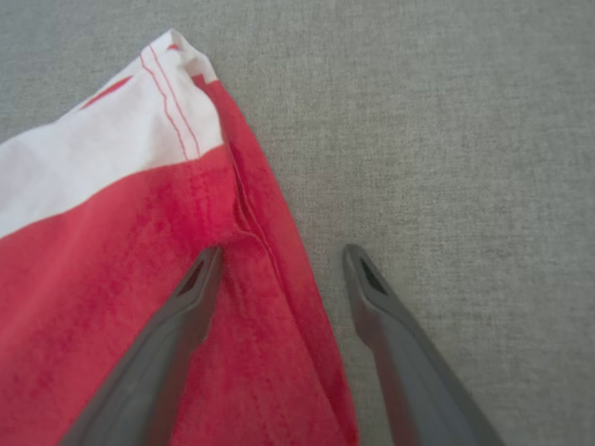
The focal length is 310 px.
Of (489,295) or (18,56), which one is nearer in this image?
(489,295)

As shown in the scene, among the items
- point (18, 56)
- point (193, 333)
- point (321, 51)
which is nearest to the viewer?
point (193, 333)

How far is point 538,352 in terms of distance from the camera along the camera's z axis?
84mm

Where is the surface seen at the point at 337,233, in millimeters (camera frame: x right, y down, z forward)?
(13, 4, 100)

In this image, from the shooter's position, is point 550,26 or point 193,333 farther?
point 550,26

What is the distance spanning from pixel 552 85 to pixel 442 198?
0.056m

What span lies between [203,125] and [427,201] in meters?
0.080

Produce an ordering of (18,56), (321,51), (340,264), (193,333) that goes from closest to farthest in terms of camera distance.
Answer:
(193,333), (340,264), (321,51), (18,56)

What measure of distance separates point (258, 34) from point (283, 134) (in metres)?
0.049

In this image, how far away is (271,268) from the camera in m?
0.099

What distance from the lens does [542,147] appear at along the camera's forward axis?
0.321 ft

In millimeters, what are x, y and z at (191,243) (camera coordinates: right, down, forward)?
(-36, 7, 104)

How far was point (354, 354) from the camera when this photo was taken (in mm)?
92

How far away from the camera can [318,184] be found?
0.105 m

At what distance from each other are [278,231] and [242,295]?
0.97 inches

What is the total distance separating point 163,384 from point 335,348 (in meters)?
0.052

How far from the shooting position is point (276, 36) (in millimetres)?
126

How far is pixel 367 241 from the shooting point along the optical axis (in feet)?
0.322

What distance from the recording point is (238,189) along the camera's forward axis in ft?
0.352

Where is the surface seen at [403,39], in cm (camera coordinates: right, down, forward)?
(3.9, -6.8, 11.6)

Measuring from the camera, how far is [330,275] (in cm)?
9.8

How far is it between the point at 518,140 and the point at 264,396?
0.377 feet
